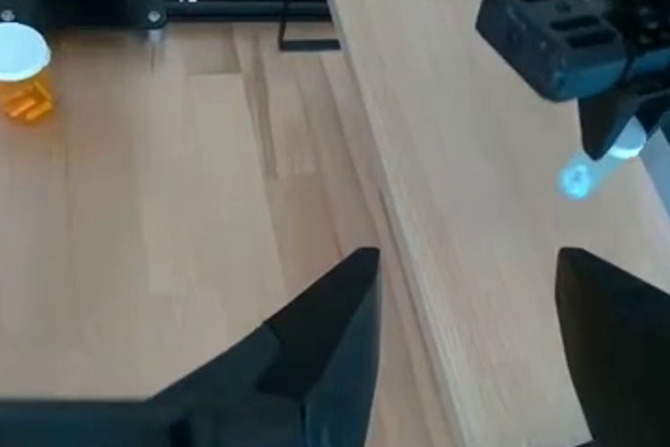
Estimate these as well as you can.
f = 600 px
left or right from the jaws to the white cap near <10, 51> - Left
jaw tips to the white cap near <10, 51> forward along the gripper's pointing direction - 12 inches
